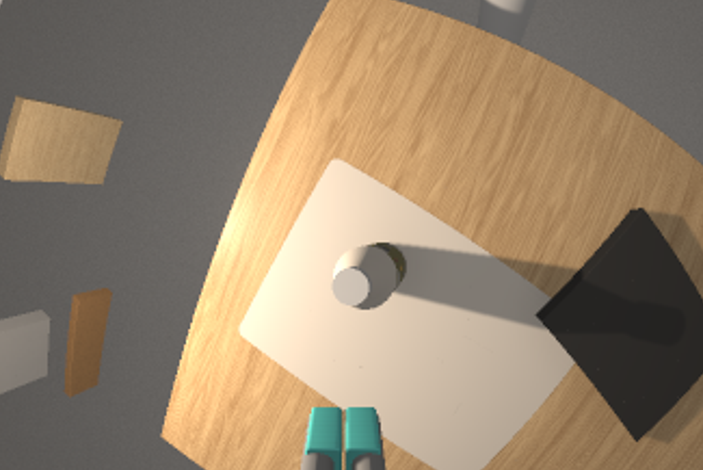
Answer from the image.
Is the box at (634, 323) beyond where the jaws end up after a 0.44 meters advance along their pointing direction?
Nope
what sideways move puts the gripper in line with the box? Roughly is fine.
0.35 meters right
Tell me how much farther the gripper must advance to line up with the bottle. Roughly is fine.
~0.21 meters
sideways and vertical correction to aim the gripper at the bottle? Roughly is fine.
0.03 meters right and 0.00 meters up
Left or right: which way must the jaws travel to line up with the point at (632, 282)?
Right
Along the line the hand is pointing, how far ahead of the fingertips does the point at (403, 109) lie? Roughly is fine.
~0.36 meters
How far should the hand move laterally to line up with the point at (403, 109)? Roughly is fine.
0.07 meters right
